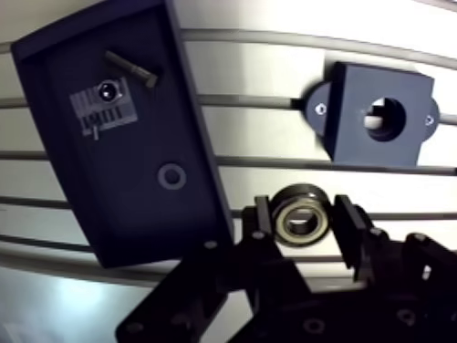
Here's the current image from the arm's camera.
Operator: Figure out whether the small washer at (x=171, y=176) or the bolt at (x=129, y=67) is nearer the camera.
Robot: bolt
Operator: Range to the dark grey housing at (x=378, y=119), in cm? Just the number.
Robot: 27
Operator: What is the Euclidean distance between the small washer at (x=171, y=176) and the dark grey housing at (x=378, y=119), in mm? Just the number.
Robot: 175
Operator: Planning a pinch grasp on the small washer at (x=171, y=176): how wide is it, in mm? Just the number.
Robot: 24
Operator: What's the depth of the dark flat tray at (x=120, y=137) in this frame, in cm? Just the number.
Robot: 27
